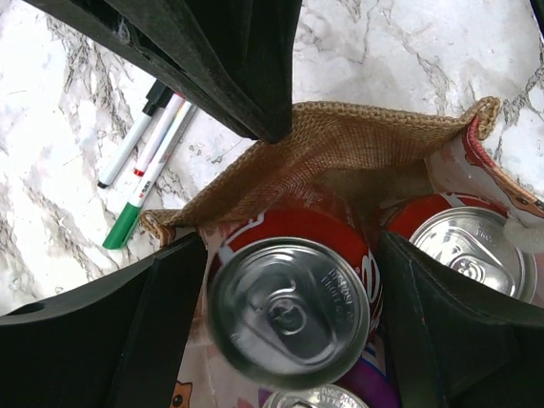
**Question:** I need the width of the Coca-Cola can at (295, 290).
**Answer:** 6.0 centimeters

